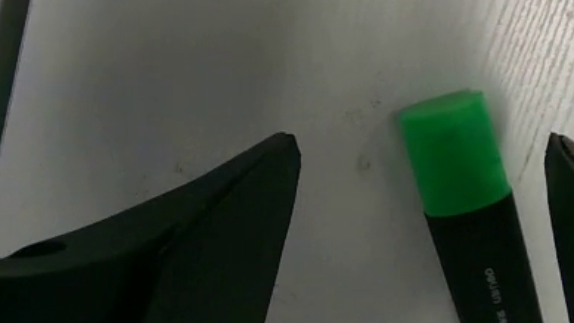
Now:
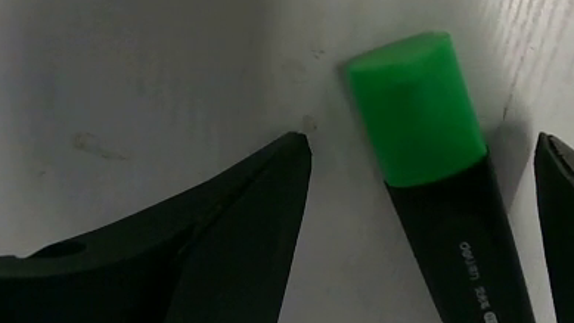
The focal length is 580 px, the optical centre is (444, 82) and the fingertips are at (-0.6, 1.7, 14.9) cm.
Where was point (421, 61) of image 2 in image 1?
[459, 112]
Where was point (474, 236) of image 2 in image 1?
[498, 263]
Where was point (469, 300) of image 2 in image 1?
[491, 322]
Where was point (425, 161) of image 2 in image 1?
[459, 196]
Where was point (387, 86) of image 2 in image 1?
[430, 131]
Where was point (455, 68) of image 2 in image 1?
[486, 120]
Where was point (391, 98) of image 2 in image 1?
[433, 141]
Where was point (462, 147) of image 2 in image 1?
[490, 184]
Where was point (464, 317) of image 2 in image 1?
out of view
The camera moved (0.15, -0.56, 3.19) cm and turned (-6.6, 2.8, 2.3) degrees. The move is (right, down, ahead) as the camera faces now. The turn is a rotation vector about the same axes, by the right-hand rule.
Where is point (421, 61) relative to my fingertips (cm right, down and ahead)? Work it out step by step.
Match in image 1: (459, 112)
Lens distortion: small
Without the rotation = (459, 112) rotated by (6.6, -2.8, -2.3) degrees = (430, 45)
Shift in y = 45 − 61 = -16 px
Pixels from centre = 45 − 82 = -37 px
Depth = (focal length × move down − pixels from centre × move ahead) / shift = (580 × (-0.56) − (-37) × 3.19) / (-16) = (-324.8 − (-118.03)) / (-16) = -206.77 / (-16) = 12.9 cm
Right of the camera = (x − centre x) × depth / focal length = (421 − 444) × 12.9 / 580 = -0.5 cm
Down from the camera = (y − centre y) × depth / focal length = (61 − 82) × 12.9 / 580 = -0.5 cm
Offset = (right, down, depth) − fingertips = (-0.5, -0.5, 12.9) − (-0.6, 1.7, 14.9) = (0.1, -2.2, -2.0) cm
Between the fingers? no
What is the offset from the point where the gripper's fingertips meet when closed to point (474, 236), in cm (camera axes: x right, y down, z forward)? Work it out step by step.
Match in image 1: (498, 263)
Lens distortion: small
Without the rotation = (498, 263) rotated by (6.6, -2.8, -2.3) degrees = (474, 190)
Shift in y = 190 − 236 = -46 px
Pixels from centre = 190 − 82 = 108 px
Depth = (focal length × move down − pixels from centre × move ahead) / shift = (580 × (-0.56) − 108 × 3.19) / (-46) = (-324.8 − 344.52) / (-46) = -669.32 / (-46) = 14.6 cm
Right of the camera = (x − centre x) × depth / focal length = (474 − 444) × 14.6 / 580 = 0.8 cm
Down from the camera = (y − centre y) × depth / focal length = (236 − 82) × 14.6 / 580 = 3.9 cm
Offset = (right, down, depth) − fingertips = (0.8, 3.9, 14.6) − (-0.6, 1.7, 14.9) = (1.4, 2.2, -0.3) cm
Between the fingers? maybe
